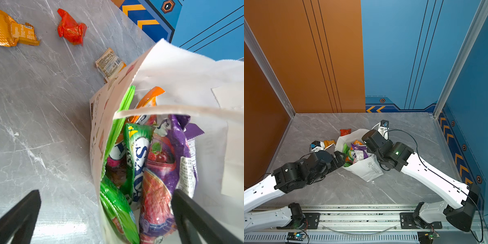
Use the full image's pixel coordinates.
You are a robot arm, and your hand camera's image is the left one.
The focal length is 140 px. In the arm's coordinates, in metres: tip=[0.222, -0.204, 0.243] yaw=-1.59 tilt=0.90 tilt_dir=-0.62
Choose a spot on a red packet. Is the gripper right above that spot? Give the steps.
Red packet: at (72, 28)
Where the gripper would land: (38, 169)
Error right in the image ≈ 0.037 m
Error up in the image ≈ 0.312 m
Image right, in the arm's axes = (cos(yaw), sin(yaw)) = (cos(-1.59), sin(-1.59)) = (-0.019, -1.000)
Image up, in the arm's axes = (-sin(yaw), cos(yaw)) = (1.000, -0.019)
Move = error right × image right + error up × image up = 0.037 × (-0.019, -1.000) + 0.312 × (1.000, -0.019) = (0.311, -0.043) m
Target = tip + move = (0.222, -0.204) + (0.311, -0.043) = (0.533, -0.247) m
Distance to move = √(0.311² + (-0.043)²) = 0.314 m
Lined up (within 0.02 m)? 0.314 ≥ 0.02, so no
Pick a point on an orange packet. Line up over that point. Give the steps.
Orange packet: at (11, 31)
Where the gripper would land: (38, 169)
Error right in the image ≈ -0.079 m
Error up in the image ≈ 0.258 m
Image right, in the arm's axes = (cos(yaw), sin(yaw)) = (cos(-1.59), sin(-1.59)) = (-0.019, -1.000)
Image up, in the arm's axes = (-sin(yaw), cos(yaw)) = (1.000, -0.019)
Move = error right × image right + error up × image up = -0.079 × (-0.019, -1.000) + 0.258 × (1.000, -0.019) = (0.260, 0.074) m
Target = tip + move = (0.222, -0.204) + (0.260, 0.074) = (0.482, -0.130) m
Distance to move = √(0.260² + 0.074²) = 0.270 m
Lined up already (within 0.02 m)? 0.270 ≥ 0.02, so no
